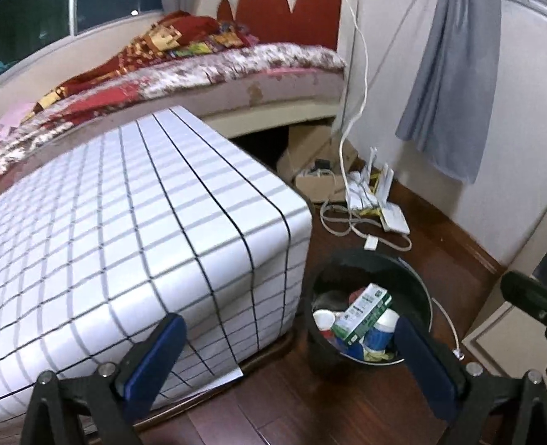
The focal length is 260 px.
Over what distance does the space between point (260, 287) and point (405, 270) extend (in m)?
0.31

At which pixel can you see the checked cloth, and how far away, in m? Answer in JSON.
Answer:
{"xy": [129, 228], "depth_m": 0.243}

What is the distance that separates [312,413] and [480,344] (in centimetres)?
47.0

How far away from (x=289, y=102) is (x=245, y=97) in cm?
18.9

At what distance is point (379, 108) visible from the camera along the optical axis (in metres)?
0.90

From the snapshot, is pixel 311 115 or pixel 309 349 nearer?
pixel 309 349

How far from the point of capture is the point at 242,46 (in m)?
1.22

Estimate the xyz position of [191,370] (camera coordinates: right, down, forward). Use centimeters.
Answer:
(-11.9, 20.6, 30.4)

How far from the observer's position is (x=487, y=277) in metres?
0.67

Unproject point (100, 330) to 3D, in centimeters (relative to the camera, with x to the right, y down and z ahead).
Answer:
(-15.1, 8.8, 16.6)

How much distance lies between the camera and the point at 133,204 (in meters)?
0.28

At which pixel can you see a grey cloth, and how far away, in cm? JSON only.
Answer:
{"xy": [453, 66], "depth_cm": 45.3}

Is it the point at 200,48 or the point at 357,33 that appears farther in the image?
the point at 200,48

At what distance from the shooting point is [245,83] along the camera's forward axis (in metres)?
0.72

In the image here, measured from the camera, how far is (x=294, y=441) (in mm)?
384

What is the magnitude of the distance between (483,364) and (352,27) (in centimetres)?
127.4

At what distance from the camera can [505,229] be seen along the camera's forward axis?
1.960ft

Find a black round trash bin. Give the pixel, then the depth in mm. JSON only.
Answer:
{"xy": [417, 287], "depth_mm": 414}

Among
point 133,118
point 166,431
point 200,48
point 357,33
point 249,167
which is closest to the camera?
point 249,167

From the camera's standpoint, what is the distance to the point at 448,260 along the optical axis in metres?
0.74

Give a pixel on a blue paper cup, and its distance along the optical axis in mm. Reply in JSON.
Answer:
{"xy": [381, 329], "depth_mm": 439}
